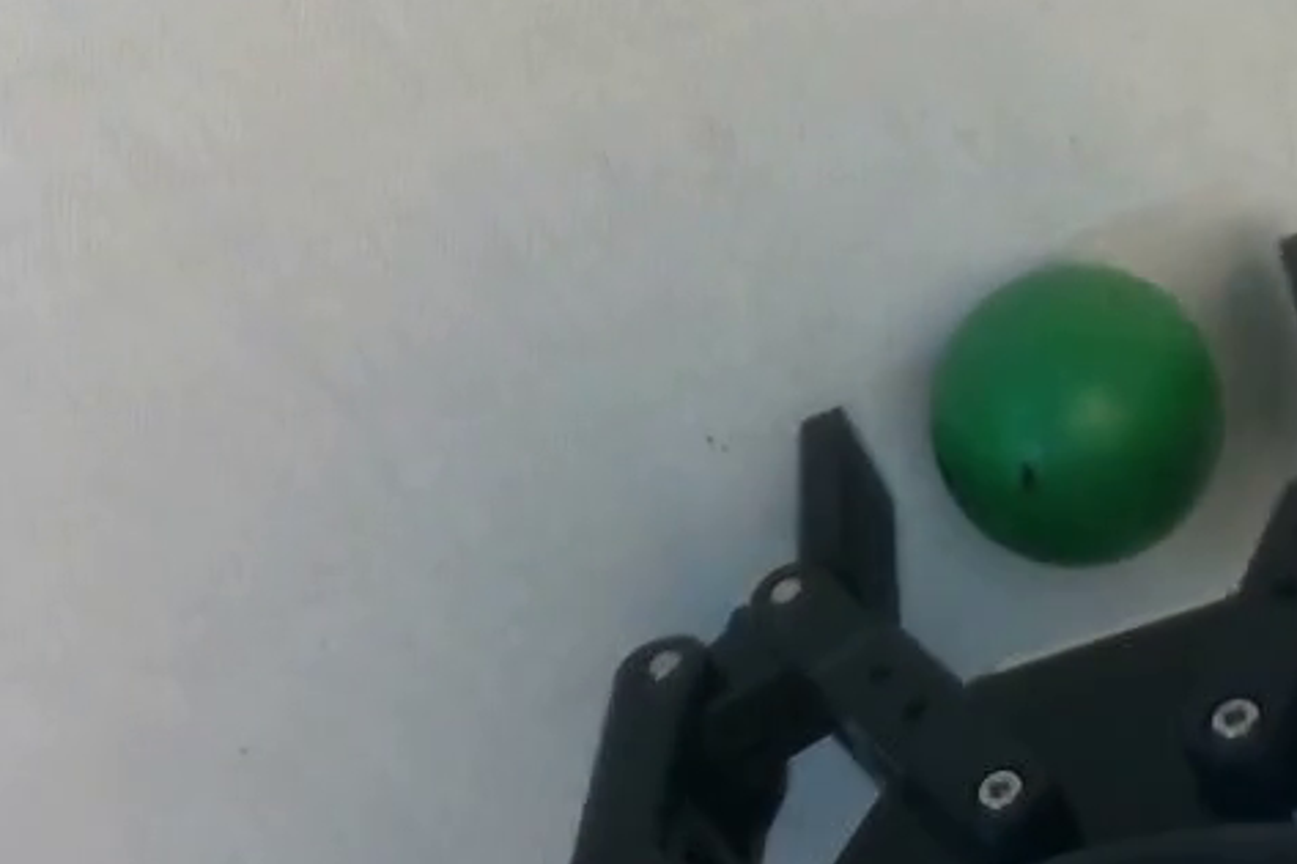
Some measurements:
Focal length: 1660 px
[request] Set the gripper width for the ball: how wide is it? In inches, please. Answer in JSON.
[reply] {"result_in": 1.6}
